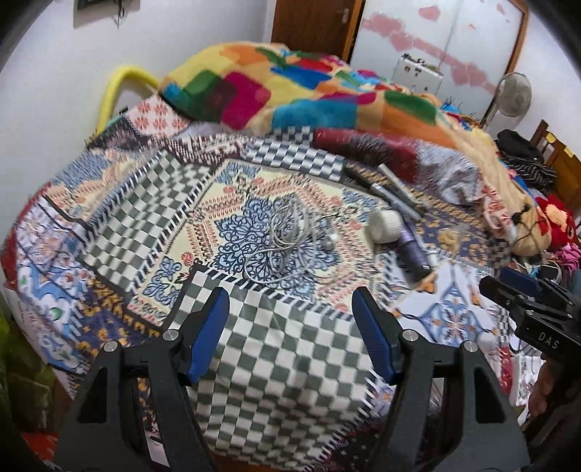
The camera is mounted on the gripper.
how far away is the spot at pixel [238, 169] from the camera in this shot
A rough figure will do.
~31 cm
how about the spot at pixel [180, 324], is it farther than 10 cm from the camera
yes
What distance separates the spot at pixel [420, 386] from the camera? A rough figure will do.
~5 cm
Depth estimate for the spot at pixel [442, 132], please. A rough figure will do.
~38 cm
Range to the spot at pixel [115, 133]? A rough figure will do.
~36 cm
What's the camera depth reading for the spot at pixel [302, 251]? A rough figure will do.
~24 cm
